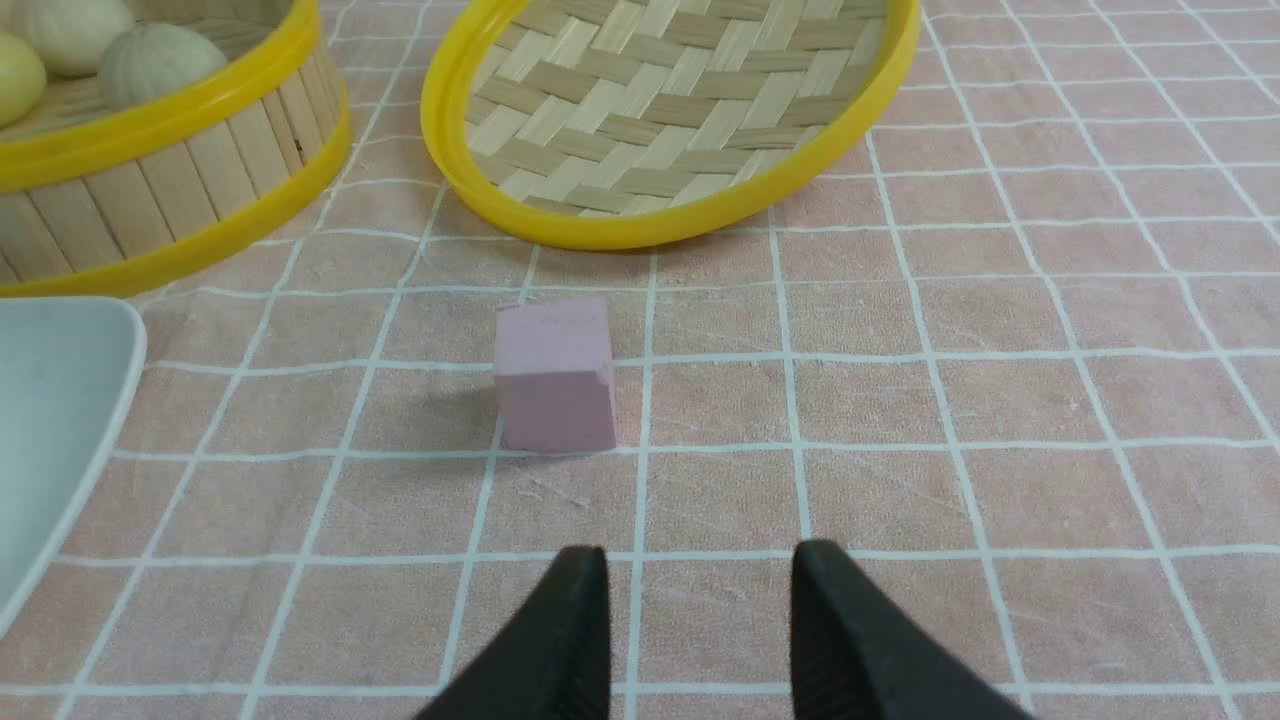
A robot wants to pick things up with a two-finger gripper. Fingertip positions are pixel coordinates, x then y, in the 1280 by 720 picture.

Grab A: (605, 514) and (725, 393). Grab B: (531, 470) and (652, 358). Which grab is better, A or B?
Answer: B

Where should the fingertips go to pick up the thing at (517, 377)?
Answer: [[473, 407], [650, 389]]

